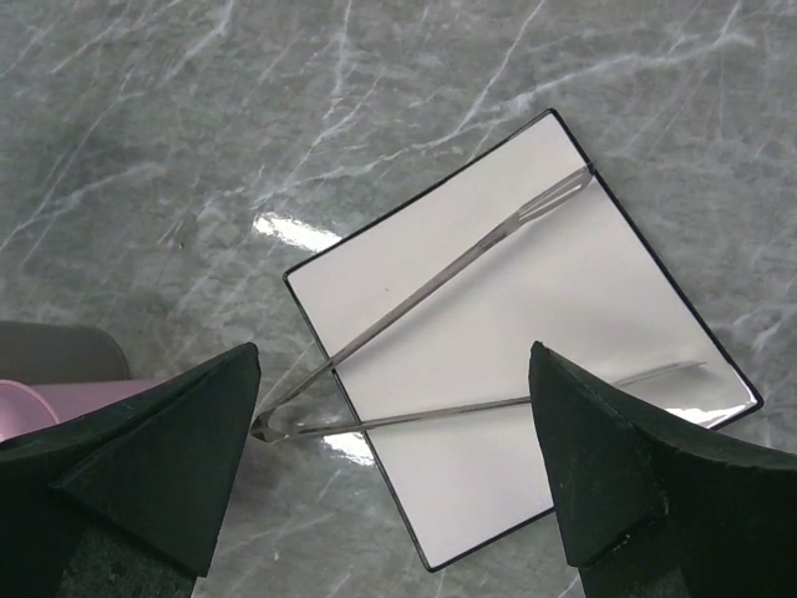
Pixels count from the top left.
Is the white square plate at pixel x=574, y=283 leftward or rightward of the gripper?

right

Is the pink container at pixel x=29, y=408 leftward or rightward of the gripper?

left

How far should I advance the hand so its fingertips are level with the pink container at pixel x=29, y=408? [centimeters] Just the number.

2.1

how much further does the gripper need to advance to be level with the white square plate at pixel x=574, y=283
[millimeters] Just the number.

122

